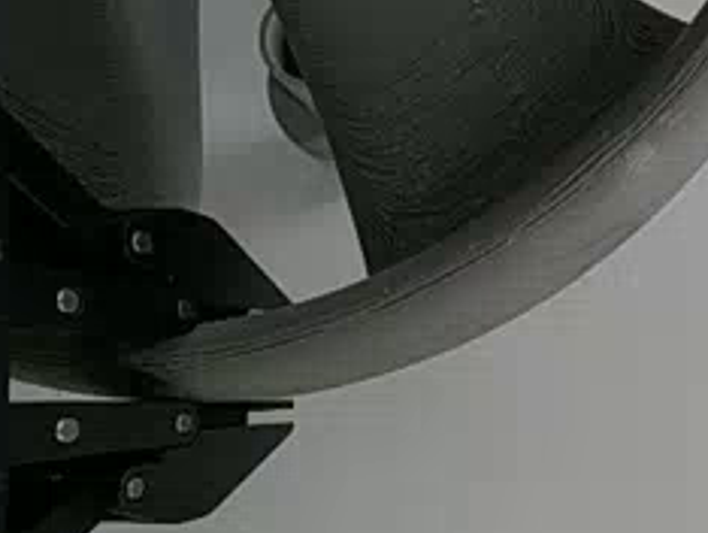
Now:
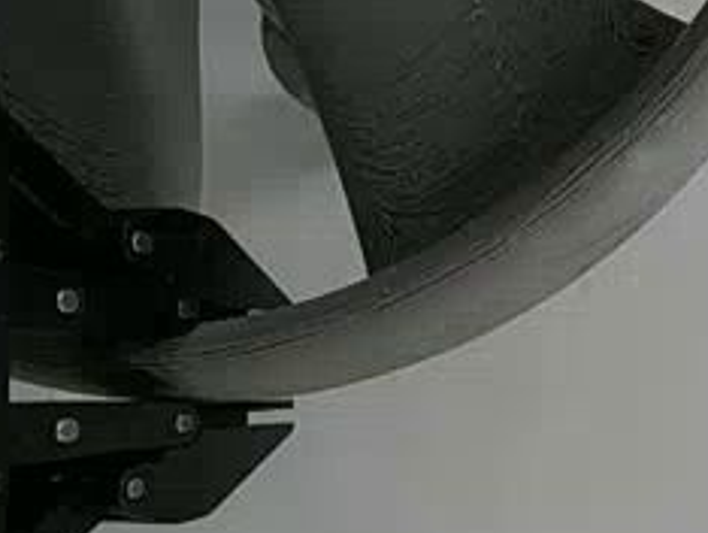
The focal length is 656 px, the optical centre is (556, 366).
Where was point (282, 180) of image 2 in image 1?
[283, 215]
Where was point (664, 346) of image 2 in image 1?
[636, 370]
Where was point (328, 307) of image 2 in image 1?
on the gripper
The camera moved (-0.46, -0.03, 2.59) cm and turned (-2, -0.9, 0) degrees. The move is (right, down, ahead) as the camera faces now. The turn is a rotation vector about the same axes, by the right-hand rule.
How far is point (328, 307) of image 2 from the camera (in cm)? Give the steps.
Match in image 1: it moves with the camera, so can't triangulate
Estimated depth: about 11.2 cm
